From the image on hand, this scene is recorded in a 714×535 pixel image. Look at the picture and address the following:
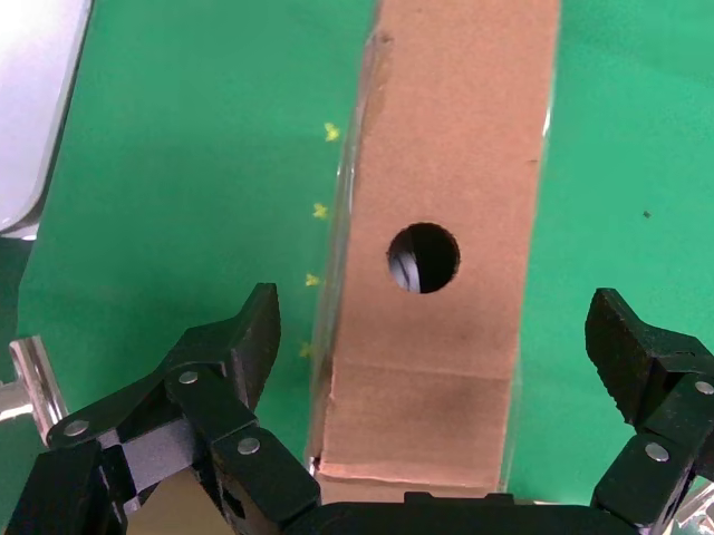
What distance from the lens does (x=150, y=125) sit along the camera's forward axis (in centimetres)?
34.3

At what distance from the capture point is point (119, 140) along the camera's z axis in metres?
0.34

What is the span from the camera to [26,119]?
345mm

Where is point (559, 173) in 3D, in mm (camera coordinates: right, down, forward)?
(148, -69, 343)

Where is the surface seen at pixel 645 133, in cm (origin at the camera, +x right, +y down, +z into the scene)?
(21.6, -10.1, 34.3)

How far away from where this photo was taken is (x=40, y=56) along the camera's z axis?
0.34m

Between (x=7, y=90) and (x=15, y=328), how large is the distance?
15.8 centimetres

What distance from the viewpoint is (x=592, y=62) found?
344 mm

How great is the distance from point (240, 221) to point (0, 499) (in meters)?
0.25

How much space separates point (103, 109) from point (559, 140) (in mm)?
317

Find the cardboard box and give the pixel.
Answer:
(438,240)

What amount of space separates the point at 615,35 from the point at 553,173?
0.12 meters

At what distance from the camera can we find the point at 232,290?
34.4cm

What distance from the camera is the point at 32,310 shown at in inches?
13.52

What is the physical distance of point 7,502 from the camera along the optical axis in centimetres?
35.0
